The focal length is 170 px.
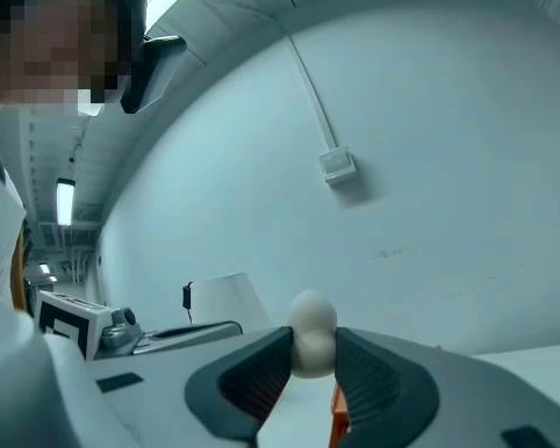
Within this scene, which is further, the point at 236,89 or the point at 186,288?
the point at 236,89

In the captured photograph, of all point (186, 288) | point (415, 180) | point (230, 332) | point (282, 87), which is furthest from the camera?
point (282, 87)

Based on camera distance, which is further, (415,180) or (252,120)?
(252,120)

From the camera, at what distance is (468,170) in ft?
0.942

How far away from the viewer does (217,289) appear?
1.236 feet

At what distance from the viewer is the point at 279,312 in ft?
1.722

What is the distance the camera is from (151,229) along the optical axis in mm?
1073

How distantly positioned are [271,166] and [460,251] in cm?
61.3

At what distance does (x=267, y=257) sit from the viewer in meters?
0.568

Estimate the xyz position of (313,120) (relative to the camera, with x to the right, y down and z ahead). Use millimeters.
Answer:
(99, -345, 533)

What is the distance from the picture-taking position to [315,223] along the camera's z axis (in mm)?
494

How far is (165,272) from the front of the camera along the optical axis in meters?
0.933

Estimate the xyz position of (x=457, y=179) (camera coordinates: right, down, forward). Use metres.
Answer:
(0.435, -0.126, 0.304)

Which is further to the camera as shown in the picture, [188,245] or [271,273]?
[188,245]

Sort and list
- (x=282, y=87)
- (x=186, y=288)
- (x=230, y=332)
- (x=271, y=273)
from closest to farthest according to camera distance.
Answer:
(x=230, y=332) → (x=186, y=288) → (x=271, y=273) → (x=282, y=87)

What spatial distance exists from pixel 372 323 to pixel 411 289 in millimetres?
138

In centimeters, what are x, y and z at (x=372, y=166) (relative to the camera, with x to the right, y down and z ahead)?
(24.4, -16.1, 42.5)

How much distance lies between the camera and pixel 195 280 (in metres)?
0.769

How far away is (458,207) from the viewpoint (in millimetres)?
299

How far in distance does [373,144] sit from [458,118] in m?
0.269

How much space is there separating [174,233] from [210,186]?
1.170 feet

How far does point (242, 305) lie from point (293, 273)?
0.626ft

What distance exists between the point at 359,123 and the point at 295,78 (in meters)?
0.359
